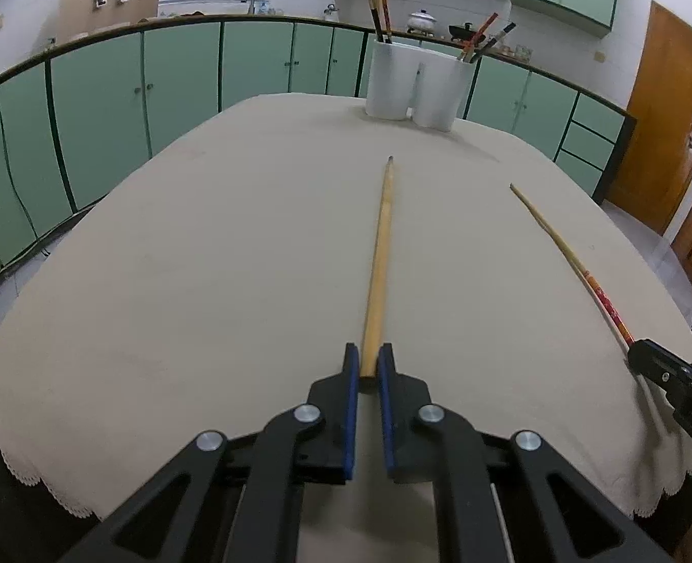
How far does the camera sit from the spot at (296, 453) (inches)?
2.7
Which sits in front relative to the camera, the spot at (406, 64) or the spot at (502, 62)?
spot at (406, 64)
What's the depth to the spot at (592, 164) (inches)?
61.8
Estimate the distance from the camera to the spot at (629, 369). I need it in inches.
5.2
